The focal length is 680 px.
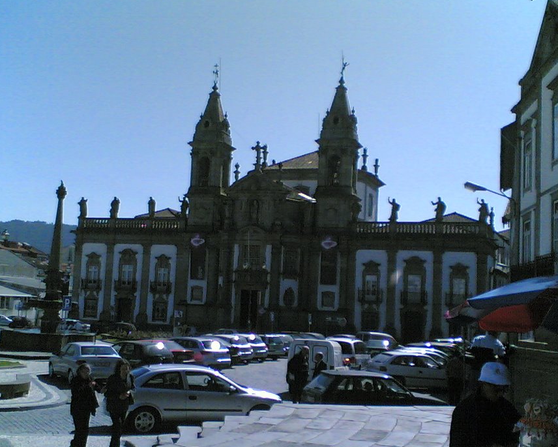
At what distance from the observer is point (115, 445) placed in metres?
11.6

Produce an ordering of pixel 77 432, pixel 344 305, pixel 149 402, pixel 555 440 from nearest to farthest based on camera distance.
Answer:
pixel 555 440 → pixel 77 432 → pixel 149 402 → pixel 344 305

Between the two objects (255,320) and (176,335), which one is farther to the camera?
(255,320)

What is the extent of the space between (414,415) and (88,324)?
133ft

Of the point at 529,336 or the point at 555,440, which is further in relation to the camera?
the point at 529,336

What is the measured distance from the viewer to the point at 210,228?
183ft

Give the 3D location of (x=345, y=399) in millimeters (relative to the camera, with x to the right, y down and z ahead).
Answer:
(1522, 3994, 15397)

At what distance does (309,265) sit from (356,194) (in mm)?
6901

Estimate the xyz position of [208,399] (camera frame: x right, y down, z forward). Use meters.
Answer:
(-1.52, 3.76, 14.55)

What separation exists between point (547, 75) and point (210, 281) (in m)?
39.3

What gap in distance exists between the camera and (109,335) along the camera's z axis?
4260 cm

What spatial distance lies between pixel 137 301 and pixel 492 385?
5280cm

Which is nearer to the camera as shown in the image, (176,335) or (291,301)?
(176,335)

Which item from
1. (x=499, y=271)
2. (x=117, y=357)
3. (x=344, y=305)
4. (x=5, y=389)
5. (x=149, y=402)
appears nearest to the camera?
(x=149, y=402)

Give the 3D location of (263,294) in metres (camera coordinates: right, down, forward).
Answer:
(-1.22, 5.42, 51.68)

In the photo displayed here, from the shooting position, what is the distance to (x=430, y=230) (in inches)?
1975

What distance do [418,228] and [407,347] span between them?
67.4 feet

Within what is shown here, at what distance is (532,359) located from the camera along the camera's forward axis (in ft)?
48.8

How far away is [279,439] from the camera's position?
35.5ft

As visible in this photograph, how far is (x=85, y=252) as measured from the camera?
58763 mm

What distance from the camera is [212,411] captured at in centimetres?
1454

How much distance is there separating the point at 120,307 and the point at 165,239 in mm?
6734

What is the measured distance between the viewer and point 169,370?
14.6 meters
